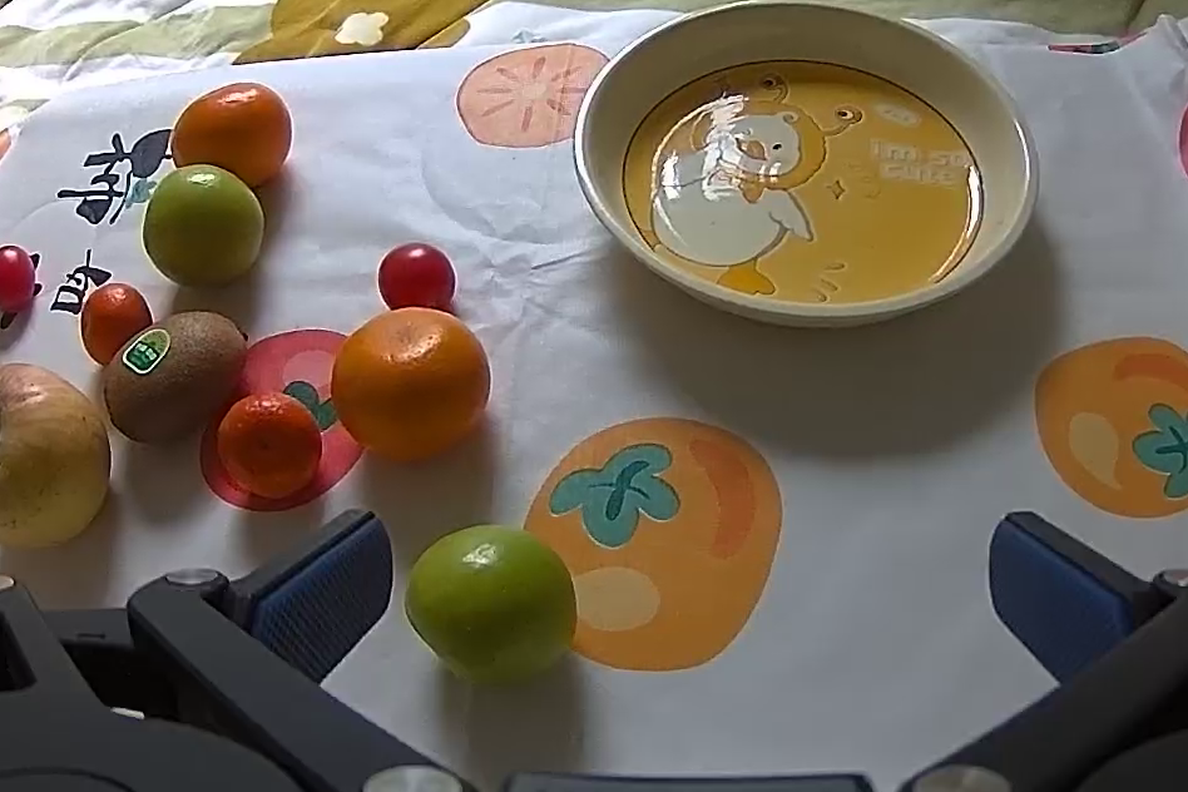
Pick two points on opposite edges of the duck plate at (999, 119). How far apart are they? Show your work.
Actual span ≈ 20.0 cm
Edge pixels: (575, 155), (1036, 175)
Span in pixels = √((1036 − 575)² + (175 − 155)²) = 461 px
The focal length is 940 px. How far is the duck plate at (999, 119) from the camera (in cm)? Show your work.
Distance = focal length × actual span / span in pixels = 940 × 20.0 / 461 = 40.8 cm
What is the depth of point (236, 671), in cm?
7.2
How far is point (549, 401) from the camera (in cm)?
36.0
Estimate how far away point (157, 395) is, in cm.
32.6
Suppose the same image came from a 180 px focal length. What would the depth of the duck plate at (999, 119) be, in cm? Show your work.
Distance = focal length × actual span / span in pixels = 180 × 20.0 / 461 = 7.8 cm
